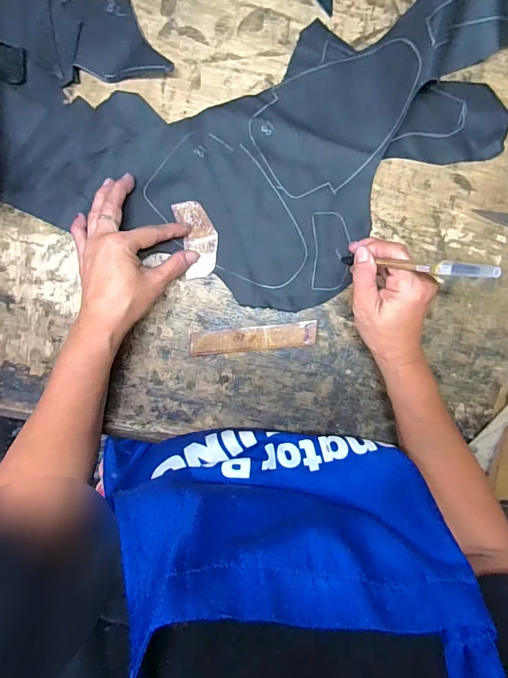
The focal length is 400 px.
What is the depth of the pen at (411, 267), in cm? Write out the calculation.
Edges: (344, 264), (501, 273)
True span parallel to the image plane: about 12.7 cm
Span in pixels = sqrt((501 - 344)^2 + (273 - 264)^2) = 157 px
Distance = focal length * true span / span in pixels = 400 * 12.7 / 157 = 32.4 cm
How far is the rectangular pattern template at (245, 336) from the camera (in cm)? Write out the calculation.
Edges: (189, 346), (317, 332)
True span parallel to the image plane: about 12.8 cm
Span in pixels = sqrt((317 - 189)^2 + (346 - 332)^2) = 129 px
Distance = focal length * true span / span in pixels = 400 * 12.8 / 129 = 39.7 cm
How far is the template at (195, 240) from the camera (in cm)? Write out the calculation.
Edges: (190, 201), (205, 277)
True span parallel to the image plane: about 7.5 cm
Span in pixels = sqrt((205 - 190)^2 + (277 - 201)^2) = 77 px
Distance = focal length * true span / span in pixels = 400 * 7.5 / 77 = 39.0 cm
